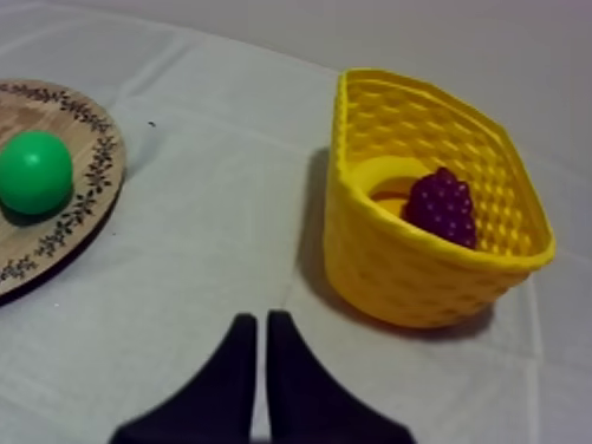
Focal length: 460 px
**Please verify whether the lens is less than 520mm from point (x=524, y=293). Answer yes or no.**
yes

**i need the depth for point (x=473, y=232)
Give it in millimeters.**
370

**More than 300mm between the camera and point (x=275, y=70)? Answer yes or no.**
yes

**distance camera point (x=160, y=99)
Give it in millimeters.**
459

**Point (x=193, y=293) from point (x=473, y=232), distance in millimeters?**
233

**Looking at this photo, is point (x=193, y=293) or point (x=436, y=90) farther from where the picture was taken?**
point (x=436, y=90)

